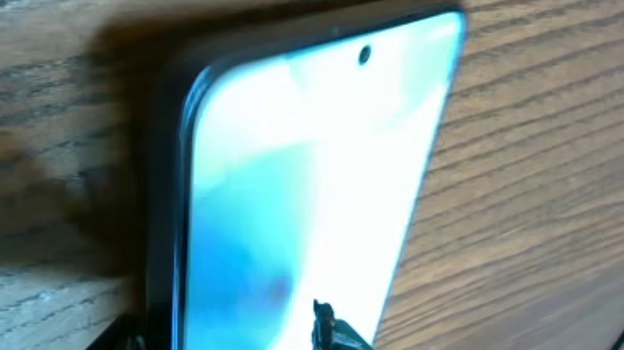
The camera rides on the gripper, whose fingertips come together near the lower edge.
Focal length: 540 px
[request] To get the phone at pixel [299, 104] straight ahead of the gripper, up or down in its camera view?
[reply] up
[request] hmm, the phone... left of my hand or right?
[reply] right
